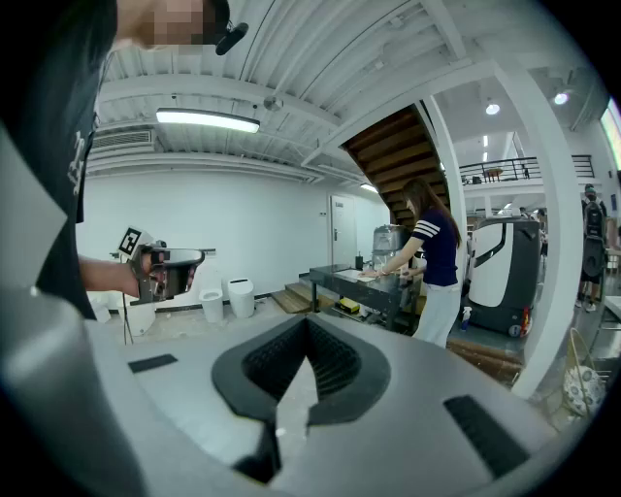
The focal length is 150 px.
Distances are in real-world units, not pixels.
The estimated distance from the point at column 233, row 279 to the point at column 244, row 191 is 165 cm.
The distance from the camera to the point at column 205, row 281 is 198 cm.
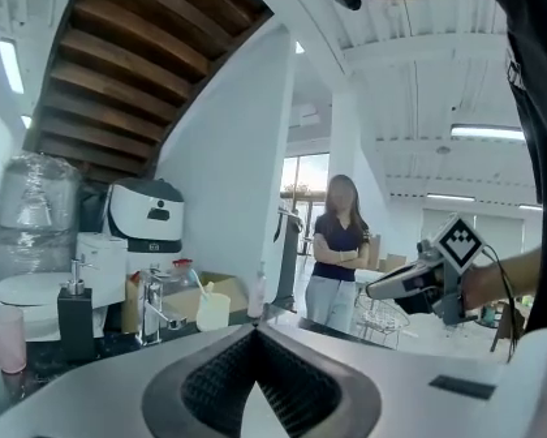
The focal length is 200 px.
The estimated distance from the point at column 159, row 266 to the point at column 401, row 149 is 356 cm.
The distance from the camera to the point at column 159, row 266 is 119 cm.
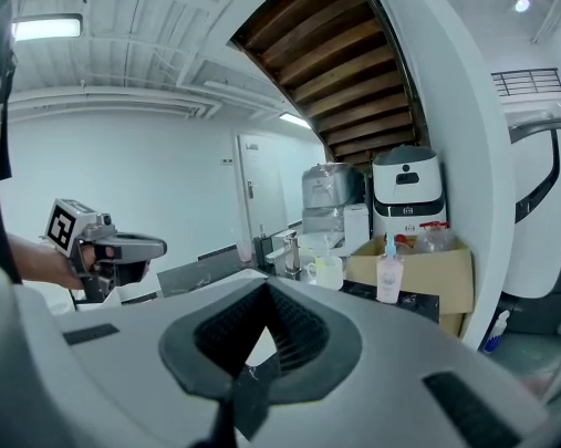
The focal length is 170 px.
The estimated distance from the point at column 180, row 256 to the point at column 187, row 101 is 209 cm.
The distance from the camera to the point at column 226, row 148 is 249 cm.
